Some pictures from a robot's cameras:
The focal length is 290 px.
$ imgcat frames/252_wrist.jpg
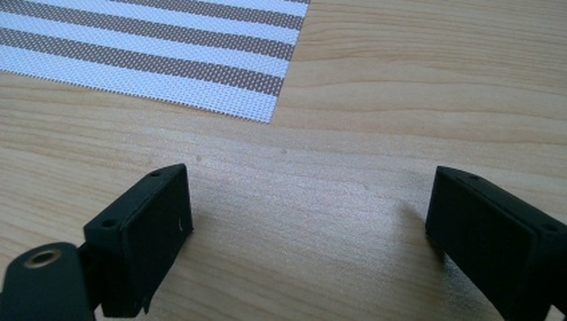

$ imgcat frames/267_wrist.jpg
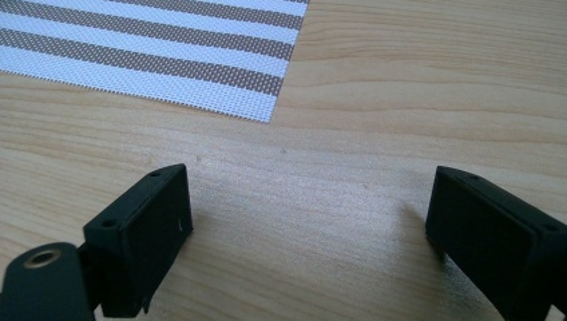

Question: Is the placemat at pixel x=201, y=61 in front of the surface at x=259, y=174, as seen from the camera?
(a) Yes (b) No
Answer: (b)

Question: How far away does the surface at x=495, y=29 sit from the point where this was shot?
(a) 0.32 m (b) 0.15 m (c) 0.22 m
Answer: (b)

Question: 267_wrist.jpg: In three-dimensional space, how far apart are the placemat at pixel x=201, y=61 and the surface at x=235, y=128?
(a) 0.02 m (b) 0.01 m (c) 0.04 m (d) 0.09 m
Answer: (c)

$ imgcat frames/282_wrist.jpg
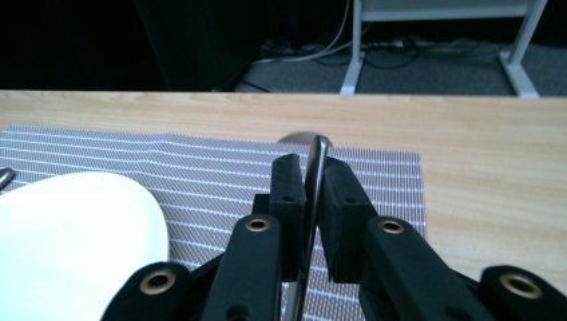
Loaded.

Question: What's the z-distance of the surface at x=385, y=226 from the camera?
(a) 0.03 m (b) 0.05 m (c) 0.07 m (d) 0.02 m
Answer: (c)

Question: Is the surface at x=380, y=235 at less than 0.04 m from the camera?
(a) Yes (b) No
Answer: (b)

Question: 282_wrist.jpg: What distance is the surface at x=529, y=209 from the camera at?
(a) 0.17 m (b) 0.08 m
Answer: (a)

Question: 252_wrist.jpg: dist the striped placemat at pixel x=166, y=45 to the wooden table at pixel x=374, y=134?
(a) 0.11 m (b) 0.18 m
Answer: (a)

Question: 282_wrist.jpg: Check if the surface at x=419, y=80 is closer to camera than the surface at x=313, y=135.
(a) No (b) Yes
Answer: (a)

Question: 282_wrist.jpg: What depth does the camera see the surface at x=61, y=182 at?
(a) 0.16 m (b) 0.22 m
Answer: (b)

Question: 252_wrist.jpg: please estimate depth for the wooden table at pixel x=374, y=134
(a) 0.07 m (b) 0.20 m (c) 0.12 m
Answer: (c)

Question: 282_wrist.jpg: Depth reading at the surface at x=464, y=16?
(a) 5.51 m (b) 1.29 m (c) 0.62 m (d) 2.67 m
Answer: (b)

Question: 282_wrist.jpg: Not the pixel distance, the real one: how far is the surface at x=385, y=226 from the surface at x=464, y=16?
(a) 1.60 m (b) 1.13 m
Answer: (a)

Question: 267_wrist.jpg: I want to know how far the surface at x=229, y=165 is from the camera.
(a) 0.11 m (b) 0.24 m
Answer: (a)

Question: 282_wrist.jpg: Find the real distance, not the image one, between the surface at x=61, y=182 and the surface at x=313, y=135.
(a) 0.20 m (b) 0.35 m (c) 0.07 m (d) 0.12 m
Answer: (a)

